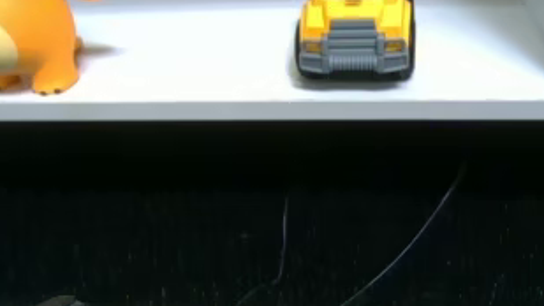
ok so the shelf near x=222, y=88 and the surface at x=490, y=123, which one is further away from the camera in this shot The surface at x=490, y=123
ok so the surface at x=111, y=245 and the surface at x=379, y=298, which one is further away from the camera in this shot The surface at x=111, y=245
ok so the surface at x=433, y=233 and the surface at x=396, y=46, which one is further away from the camera in this shot The surface at x=433, y=233
The surface at x=41, y=257 — depth? About 14.2 inches
What's the z-distance of the surface at x=4, y=241 from the camera? About 14.9 inches
What's the as-the-crow-flies distance from the shelf near x=222, y=88 to the surface at x=4, y=241? About 7.1 inches
